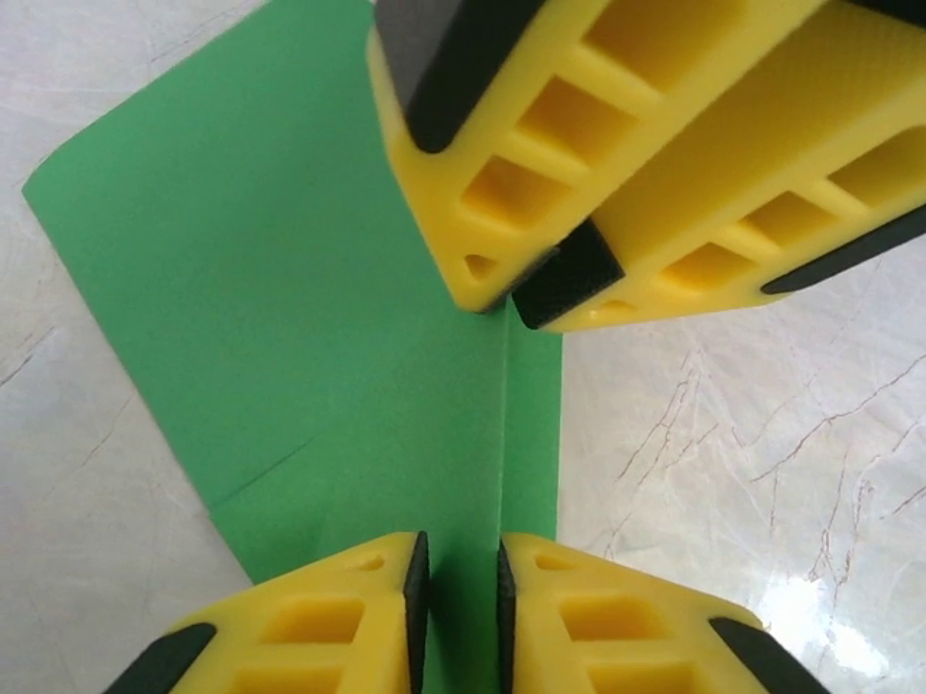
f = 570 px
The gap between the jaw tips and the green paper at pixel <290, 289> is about 8.0 centimeters.
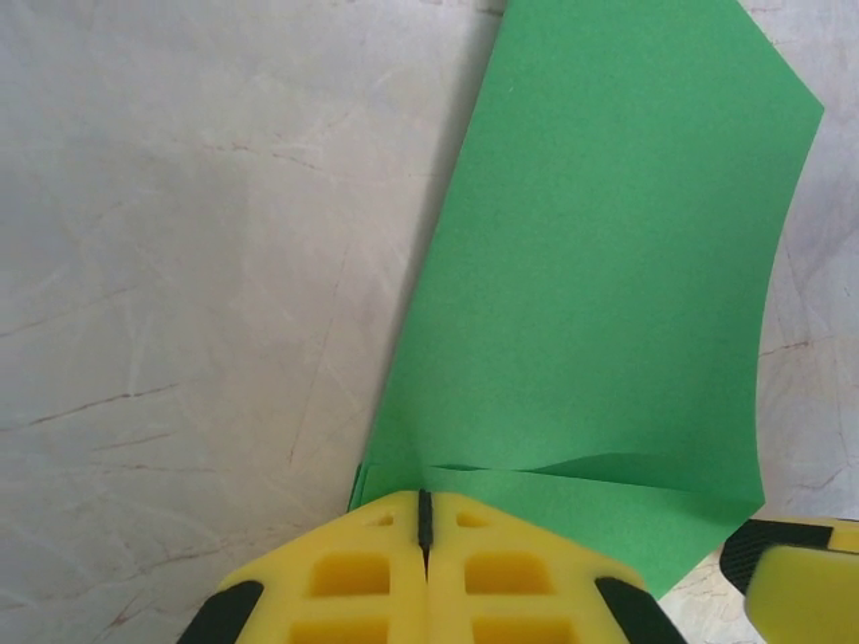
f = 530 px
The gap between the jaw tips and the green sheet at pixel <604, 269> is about 6.0 centimeters.
